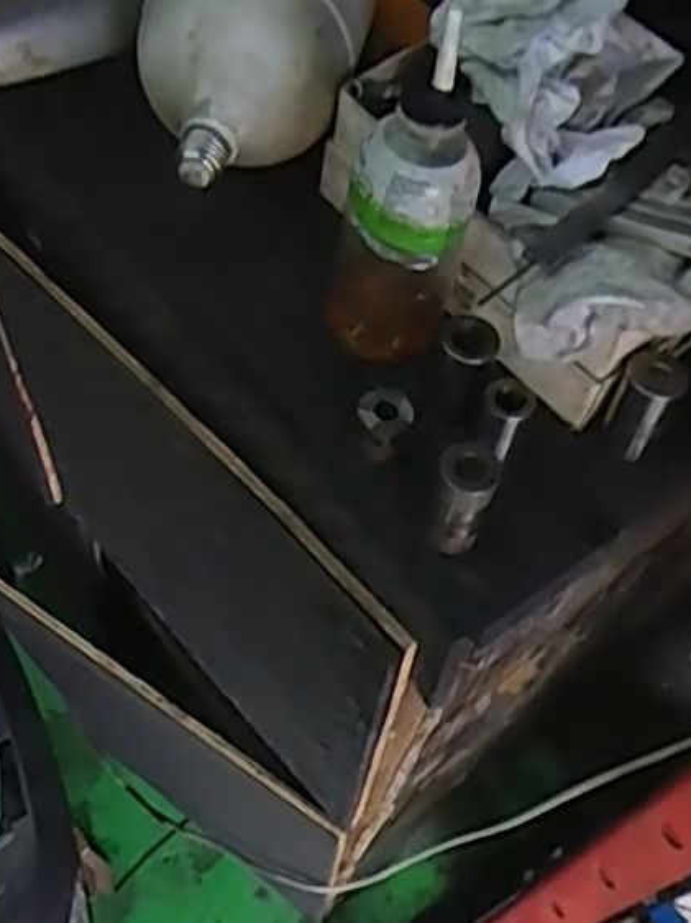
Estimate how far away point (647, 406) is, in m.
0.493
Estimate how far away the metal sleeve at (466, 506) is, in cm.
46.6
